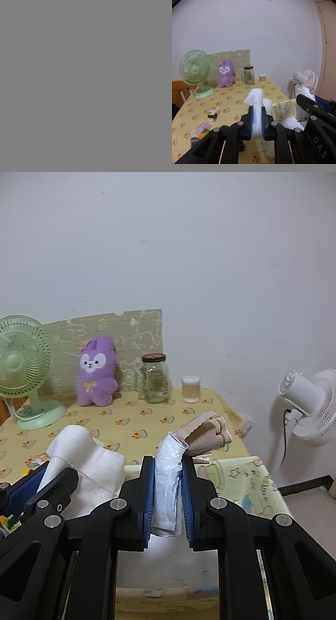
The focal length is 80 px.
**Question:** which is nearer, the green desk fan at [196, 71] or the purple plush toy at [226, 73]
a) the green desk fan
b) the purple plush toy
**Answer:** a

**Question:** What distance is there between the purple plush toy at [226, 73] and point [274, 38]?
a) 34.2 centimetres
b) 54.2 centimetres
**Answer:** b

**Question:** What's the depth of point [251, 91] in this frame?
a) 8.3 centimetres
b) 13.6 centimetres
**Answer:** b

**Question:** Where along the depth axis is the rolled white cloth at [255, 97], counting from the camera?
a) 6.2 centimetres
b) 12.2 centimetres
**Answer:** b

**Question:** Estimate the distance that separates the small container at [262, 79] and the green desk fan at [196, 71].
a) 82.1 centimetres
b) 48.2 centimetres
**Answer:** b

